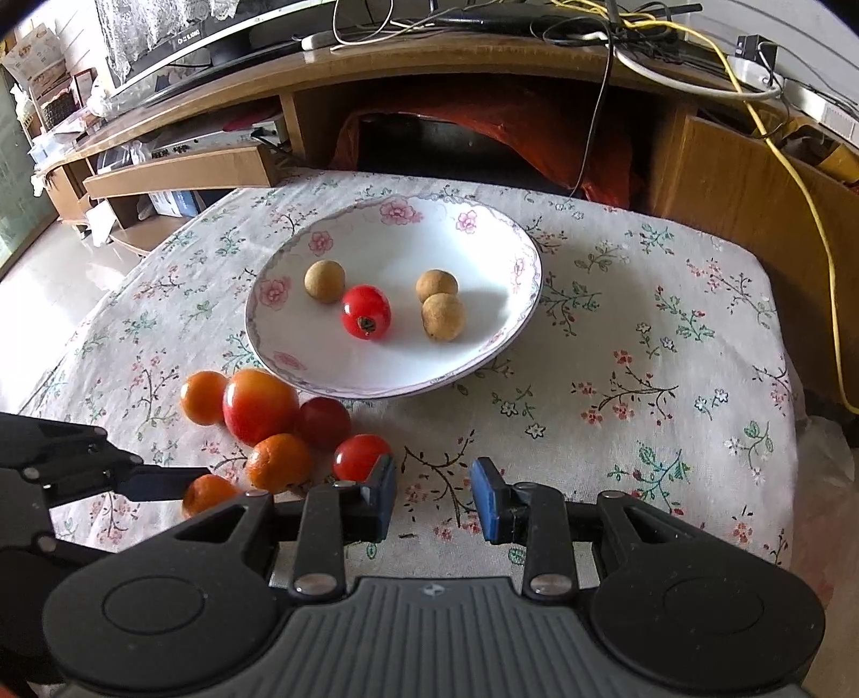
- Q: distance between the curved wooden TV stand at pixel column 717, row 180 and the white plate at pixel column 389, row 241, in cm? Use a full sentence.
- Measured point to point, the curved wooden TV stand at pixel column 717, row 180 and the white plate at pixel column 389, row 241 are 27.4 cm apart.
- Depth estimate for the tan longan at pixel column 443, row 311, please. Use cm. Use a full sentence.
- The tan longan at pixel column 443, row 311 has a depth from the camera of 21.2 cm.
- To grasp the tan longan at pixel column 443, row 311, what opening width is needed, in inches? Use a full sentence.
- Width-wise, the tan longan at pixel column 443, row 311 comes in at 0.9 in.
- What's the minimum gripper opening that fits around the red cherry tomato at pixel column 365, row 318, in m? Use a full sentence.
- A grasp on the red cherry tomato at pixel column 365, row 318 requires a jaw opening of about 0.028 m.
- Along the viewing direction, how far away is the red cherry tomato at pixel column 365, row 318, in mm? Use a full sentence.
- The camera sees the red cherry tomato at pixel column 365, row 318 at a depth of 215 mm.
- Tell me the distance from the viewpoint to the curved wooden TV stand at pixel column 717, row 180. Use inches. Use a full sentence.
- The estimated depth of the curved wooden TV stand at pixel column 717, row 180 from the camera is 9.3 in.
